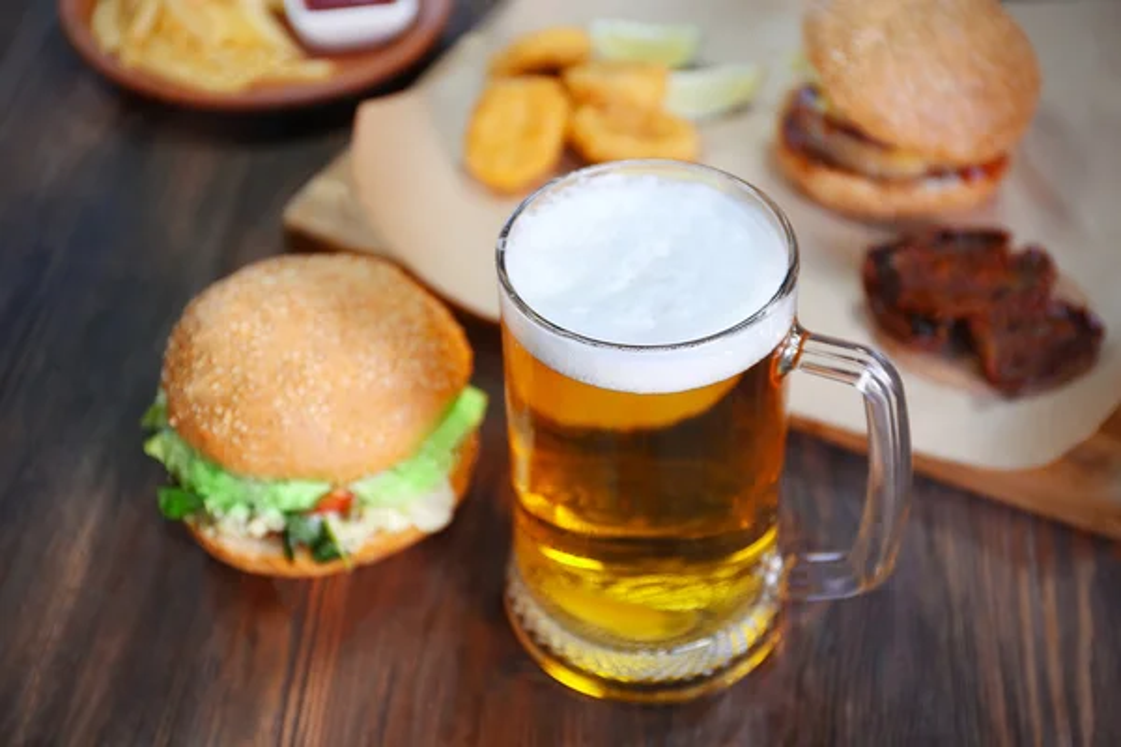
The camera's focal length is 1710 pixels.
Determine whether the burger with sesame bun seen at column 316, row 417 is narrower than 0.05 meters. no
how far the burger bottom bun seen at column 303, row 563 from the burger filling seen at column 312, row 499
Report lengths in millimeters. 23 millimeters
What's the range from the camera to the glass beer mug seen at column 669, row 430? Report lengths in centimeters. 46.5 centimeters
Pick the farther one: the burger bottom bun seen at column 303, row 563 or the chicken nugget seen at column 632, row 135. the chicken nugget
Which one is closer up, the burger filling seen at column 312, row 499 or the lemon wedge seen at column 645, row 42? the burger filling
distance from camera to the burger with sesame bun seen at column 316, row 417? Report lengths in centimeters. 53.1 centimeters
